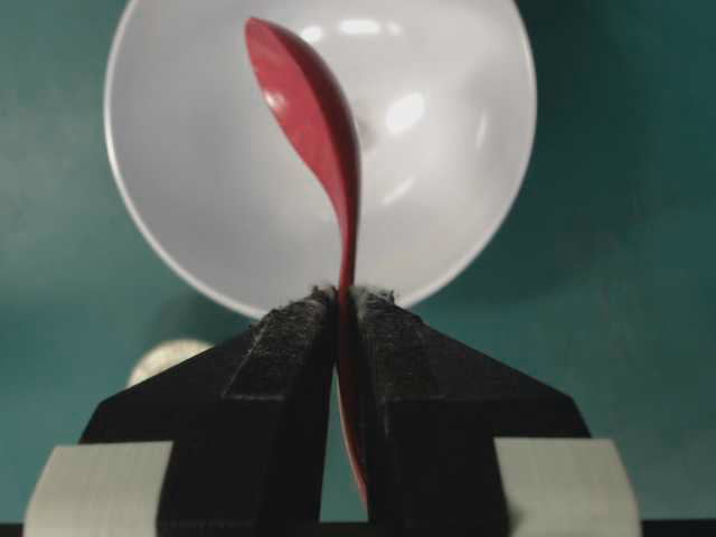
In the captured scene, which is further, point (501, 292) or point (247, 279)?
point (501, 292)

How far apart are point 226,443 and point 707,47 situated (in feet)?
0.963

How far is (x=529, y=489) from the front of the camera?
74mm

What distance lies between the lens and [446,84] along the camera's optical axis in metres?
0.293

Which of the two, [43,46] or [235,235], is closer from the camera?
[235,235]

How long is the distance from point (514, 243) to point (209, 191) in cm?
13.2

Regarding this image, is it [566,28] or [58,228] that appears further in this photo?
[58,228]

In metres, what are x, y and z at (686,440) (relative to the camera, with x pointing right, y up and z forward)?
(0.144, -0.070, 0.314)

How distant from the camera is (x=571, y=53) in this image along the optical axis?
306 millimetres

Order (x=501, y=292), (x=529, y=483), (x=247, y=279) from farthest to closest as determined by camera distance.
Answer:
(x=501, y=292), (x=247, y=279), (x=529, y=483)

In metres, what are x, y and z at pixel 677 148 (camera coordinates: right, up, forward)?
(0.136, 0.055, 0.304)

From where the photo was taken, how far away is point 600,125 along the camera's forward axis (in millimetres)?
308

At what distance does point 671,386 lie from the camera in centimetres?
31.4

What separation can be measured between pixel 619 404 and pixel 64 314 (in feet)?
0.857

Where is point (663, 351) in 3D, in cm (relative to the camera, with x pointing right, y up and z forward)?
(13.4, -3.1, 31.3)

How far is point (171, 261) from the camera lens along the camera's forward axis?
0.888 ft

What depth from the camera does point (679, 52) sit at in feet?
0.985

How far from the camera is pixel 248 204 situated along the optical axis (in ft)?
1.009

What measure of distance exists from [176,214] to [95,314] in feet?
0.318

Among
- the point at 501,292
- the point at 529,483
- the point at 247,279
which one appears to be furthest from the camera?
the point at 501,292

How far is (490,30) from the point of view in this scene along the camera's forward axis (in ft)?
0.850

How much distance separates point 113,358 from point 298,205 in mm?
123
